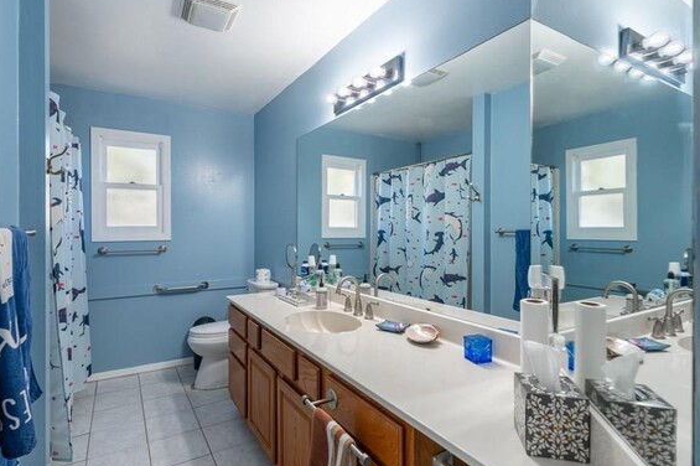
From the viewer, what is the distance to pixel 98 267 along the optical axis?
2.83 metres

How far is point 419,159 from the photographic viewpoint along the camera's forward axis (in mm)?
1810

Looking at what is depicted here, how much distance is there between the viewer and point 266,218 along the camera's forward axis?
3236mm

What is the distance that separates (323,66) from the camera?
239 cm

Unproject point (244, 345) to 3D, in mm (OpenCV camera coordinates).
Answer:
(-614, 647, 2036)

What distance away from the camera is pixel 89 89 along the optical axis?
275cm

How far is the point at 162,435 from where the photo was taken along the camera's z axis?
209cm

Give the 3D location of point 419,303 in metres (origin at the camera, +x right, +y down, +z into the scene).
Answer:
(0.33, 0.34, 1.77)

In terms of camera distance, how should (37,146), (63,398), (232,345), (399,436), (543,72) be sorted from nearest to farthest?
(399,436) → (543,72) → (37,146) → (63,398) → (232,345)

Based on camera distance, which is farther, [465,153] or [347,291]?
[347,291]

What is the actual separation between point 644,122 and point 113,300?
11.3 ft

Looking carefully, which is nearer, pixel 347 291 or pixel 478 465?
pixel 478 465

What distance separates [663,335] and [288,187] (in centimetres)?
247

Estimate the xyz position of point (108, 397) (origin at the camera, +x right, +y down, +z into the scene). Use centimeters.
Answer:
(-180, 122, 257)

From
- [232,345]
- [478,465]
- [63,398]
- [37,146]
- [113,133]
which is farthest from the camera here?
[113,133]

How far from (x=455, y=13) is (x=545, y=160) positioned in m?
0.79

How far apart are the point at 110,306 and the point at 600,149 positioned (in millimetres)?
3394

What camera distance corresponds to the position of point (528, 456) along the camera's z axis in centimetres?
76

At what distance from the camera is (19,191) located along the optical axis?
1406mm

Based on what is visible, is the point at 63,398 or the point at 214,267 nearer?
the point at 63,398

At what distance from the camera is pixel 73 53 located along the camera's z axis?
2.22m

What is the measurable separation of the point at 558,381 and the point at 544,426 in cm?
10

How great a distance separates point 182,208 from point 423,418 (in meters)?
2.92
